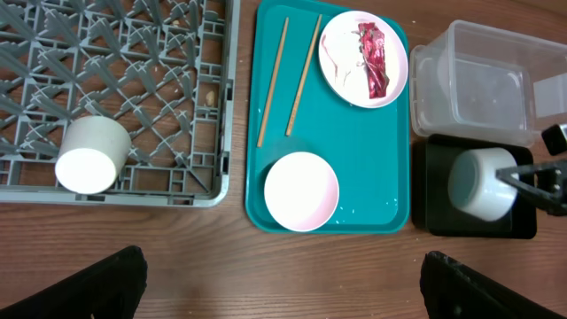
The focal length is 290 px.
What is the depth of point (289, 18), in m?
0.514
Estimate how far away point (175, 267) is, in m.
0.424
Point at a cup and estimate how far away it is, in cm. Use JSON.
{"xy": [97, 143], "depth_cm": 31.9}
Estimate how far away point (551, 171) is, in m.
0.393
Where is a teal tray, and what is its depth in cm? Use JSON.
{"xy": [357, 136], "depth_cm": 52.8}
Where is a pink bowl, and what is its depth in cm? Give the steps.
Pixel: (302, 182)
Opposite edges: (274, 164), (329, 219)
Size in pixels = √((329 − 274)² + (219 − 164)²) = 78 px
True size ≈ 11.9 cm
Distance = focal length × true size ÷ size in pixels = 290 × 11.9 ÷ 78 = 44.2 cm
